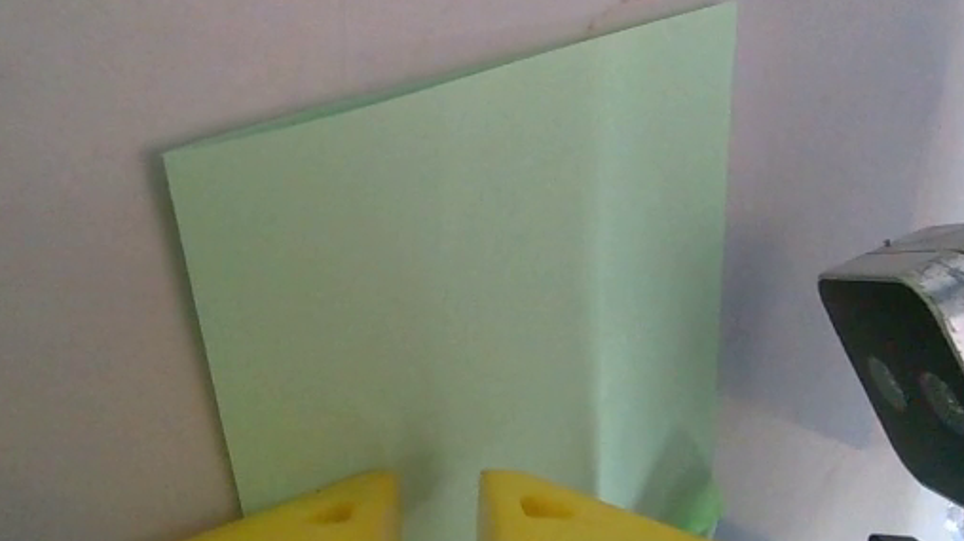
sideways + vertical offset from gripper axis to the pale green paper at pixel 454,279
The gripper should go 0.3 centimeters right and 2.6 centimeters up.
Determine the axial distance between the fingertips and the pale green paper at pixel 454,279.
1.2 centimeters along the approach axis.
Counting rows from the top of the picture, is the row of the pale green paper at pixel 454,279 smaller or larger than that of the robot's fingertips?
The row number is smaller for the pale green paper at pixel 454,279.
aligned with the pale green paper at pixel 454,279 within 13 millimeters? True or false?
False
